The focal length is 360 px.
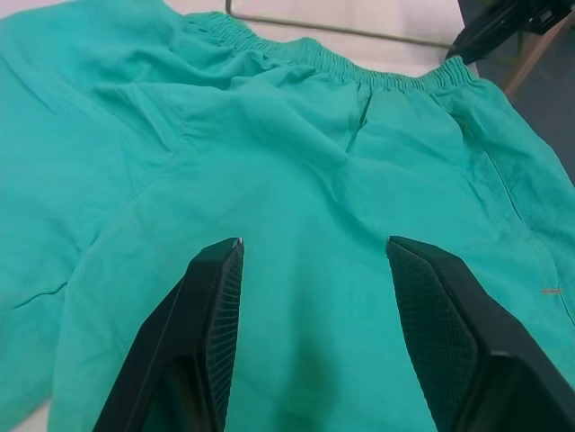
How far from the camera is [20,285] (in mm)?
144

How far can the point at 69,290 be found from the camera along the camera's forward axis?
14.6 cm

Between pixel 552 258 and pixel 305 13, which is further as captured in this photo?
pixel 305 13

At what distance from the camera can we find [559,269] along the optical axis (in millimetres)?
196

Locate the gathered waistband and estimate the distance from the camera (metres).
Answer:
(376,77), 0.279 metres

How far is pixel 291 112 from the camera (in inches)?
8.30

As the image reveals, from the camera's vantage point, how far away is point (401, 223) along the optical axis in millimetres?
199

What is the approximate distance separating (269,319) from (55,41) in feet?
0.827

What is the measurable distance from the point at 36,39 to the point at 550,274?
0.370 meters

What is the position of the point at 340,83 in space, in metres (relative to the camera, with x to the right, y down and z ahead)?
(0.039, -0.100, 0.261)

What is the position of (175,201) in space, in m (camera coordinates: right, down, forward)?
(-0.058, -0.008, 0.182)

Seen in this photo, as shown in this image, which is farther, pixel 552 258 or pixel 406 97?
pixel 406 97

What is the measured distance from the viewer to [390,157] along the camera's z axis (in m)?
0.225

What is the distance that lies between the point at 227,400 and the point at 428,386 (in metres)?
0.045

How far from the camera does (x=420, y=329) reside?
0.081 m

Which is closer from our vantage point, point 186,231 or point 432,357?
point 432,357

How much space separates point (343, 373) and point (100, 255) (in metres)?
0.119

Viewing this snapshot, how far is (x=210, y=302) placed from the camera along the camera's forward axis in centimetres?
7.1
